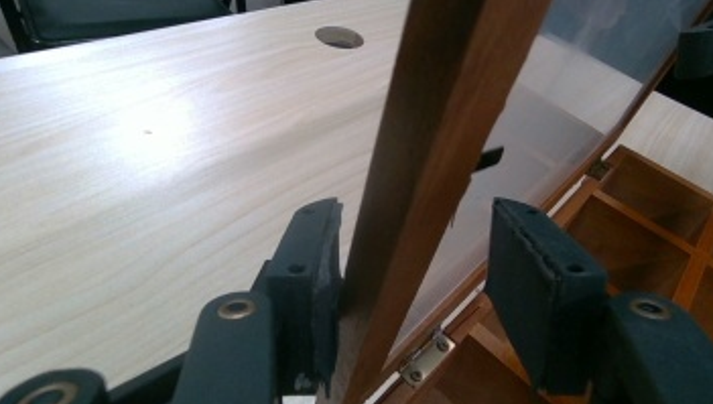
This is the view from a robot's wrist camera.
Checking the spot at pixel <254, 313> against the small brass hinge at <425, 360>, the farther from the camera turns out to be the small brass hinge at <425, 360>.
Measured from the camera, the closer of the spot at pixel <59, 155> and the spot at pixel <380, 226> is the spot at pixel <380, 226>.
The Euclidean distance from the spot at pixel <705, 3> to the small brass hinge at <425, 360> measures 23.1 cm.
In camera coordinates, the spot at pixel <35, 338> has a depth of 19.2 cm.
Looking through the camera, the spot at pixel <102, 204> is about 24.9 cm away.
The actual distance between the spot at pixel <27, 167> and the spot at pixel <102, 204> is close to 5.5 cm.
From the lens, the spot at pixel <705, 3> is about 22.0 cm away.
